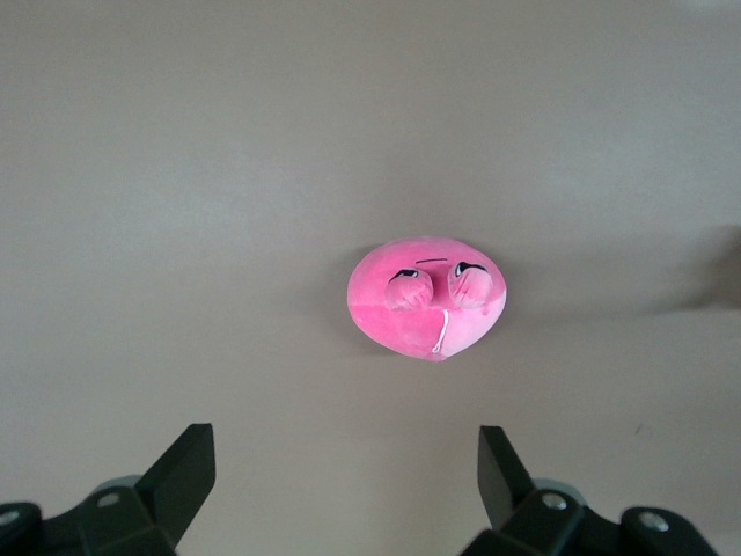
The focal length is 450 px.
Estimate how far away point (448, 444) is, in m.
0.65
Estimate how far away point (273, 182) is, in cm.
60.8
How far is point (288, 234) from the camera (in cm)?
61.6
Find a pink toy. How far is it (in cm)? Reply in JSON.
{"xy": [425, 295], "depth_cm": 44.5}
